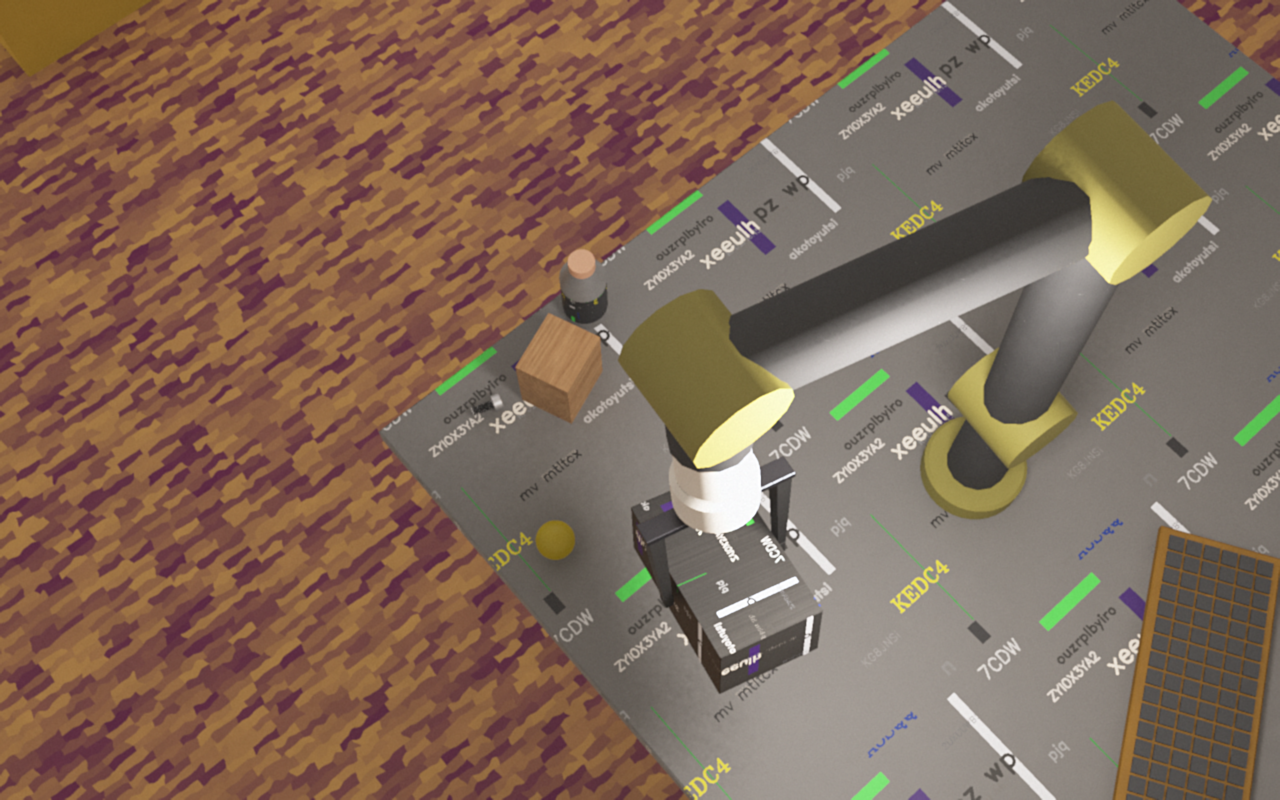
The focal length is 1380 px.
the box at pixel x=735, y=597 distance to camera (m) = 1.14
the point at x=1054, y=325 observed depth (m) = 1.10
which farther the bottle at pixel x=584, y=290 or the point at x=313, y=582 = point at x=313, y=582
